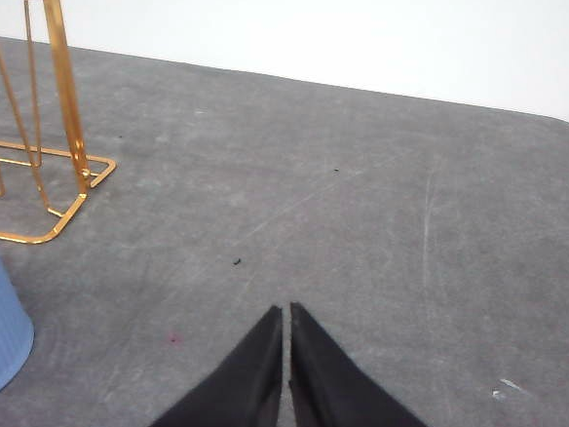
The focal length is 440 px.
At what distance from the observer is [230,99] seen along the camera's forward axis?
23.17 inches

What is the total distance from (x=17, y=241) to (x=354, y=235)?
247mm

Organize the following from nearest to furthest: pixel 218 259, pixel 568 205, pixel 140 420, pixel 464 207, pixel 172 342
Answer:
pixel 140 420 → pixel 172 342 → pixel 218 259 → pixel 464 207 → pixel 568 205

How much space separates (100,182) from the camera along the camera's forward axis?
0.381 metres

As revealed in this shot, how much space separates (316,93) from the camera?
2.152ft

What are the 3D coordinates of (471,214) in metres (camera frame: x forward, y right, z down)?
(0.409, 0.173, 0.001)

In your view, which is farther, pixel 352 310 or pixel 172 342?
pixel 352 310

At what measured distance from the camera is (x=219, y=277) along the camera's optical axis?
0.985 ft

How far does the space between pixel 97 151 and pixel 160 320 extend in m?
0.230

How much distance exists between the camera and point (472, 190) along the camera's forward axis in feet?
1.477

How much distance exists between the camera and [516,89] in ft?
2.214

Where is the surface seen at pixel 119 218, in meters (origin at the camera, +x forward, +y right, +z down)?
(0.341, -0.127, 0.004)

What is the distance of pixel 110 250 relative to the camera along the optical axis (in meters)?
0.310

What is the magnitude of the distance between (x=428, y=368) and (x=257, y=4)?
57.7cm

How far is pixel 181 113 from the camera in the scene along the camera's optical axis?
530 millimetres

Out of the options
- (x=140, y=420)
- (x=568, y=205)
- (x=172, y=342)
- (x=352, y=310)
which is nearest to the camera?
(x=140, y=420)

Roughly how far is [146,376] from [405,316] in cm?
16.3

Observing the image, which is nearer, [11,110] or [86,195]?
[86,195]

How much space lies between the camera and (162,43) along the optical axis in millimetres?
697

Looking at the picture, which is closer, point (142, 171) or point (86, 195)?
point (86, 195)

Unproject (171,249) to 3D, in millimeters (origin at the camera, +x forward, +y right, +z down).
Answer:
(319, -81, 26)

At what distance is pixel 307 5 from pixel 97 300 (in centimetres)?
54.1

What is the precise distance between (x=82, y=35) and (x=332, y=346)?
0.758 metres
